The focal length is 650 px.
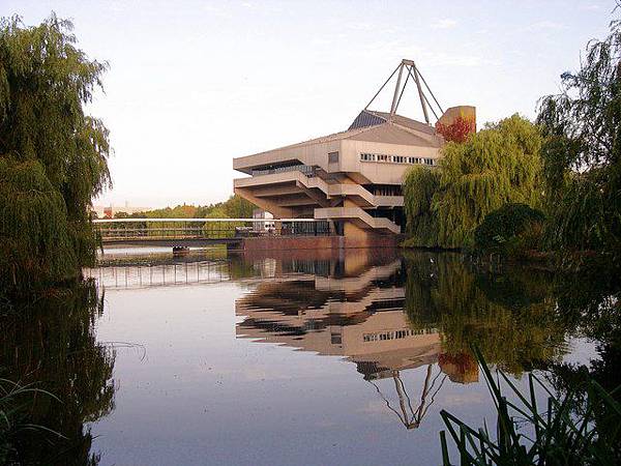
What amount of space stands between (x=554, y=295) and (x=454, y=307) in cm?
533

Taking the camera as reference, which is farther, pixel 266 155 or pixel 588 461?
pixel 266 155

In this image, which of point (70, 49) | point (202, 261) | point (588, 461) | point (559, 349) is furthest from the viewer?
point (202, 261)

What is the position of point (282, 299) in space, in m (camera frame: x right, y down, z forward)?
(-0.82, 1.92, 18.83)

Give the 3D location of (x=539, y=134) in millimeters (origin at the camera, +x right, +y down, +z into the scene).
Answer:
(5071, -2186, 14461)

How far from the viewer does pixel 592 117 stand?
11000mm

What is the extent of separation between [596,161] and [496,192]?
31204mm

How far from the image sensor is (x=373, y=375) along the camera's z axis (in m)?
9.26

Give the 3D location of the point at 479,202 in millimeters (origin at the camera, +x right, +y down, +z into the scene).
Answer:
(10749, -1940, 41531)

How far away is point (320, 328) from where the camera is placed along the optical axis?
521 inches

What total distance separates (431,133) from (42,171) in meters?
66.0

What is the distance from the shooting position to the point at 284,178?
2665 inches

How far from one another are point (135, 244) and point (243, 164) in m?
26.9

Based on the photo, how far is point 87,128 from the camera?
2355 centimetres

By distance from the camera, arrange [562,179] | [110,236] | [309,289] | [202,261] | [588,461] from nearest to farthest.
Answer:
1. [588,461]
2. [562,179]
3. [309,289]
4. [202,261]
5. [110,236]

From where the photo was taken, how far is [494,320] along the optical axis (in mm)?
13195

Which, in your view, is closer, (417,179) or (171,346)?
(171,346)

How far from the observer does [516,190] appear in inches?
1657

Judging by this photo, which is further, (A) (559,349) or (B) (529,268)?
(B) (529,268)

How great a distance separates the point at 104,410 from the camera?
305 inches

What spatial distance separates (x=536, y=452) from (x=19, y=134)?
1616 cm

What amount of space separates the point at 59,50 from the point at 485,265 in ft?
63.7

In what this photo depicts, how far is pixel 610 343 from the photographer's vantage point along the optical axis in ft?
33.7
